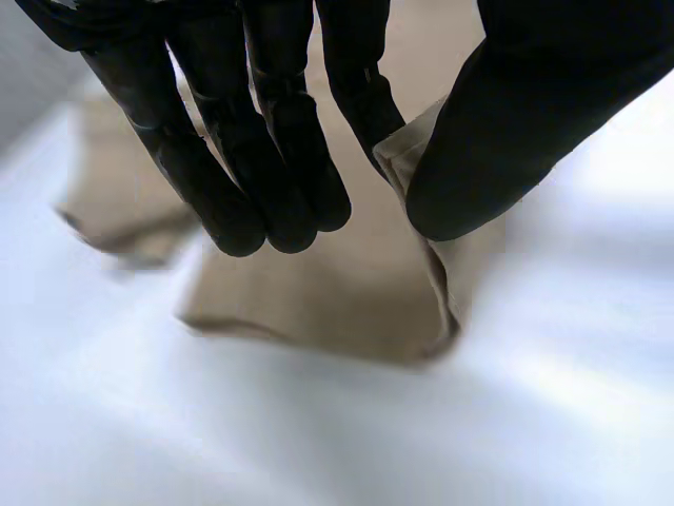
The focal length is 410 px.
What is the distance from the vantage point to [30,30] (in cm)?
61.5
